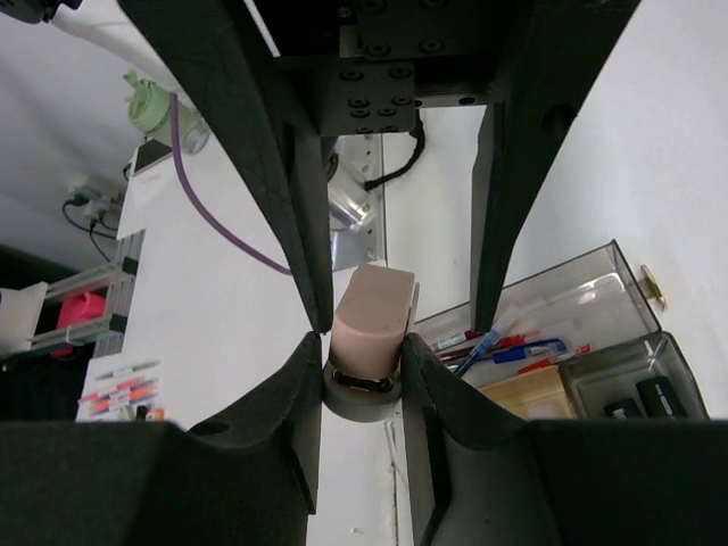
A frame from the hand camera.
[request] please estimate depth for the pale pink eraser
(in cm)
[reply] Somewhere near 13.7 cm.
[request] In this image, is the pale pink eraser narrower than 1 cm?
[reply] Nope.
